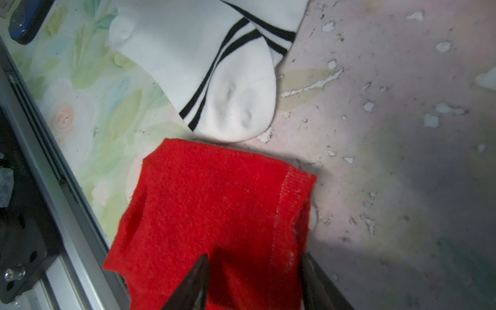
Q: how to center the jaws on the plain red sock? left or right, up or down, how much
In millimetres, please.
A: left: 25mm and up: 20mm
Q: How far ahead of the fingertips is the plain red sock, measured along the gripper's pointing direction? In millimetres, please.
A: 19mm
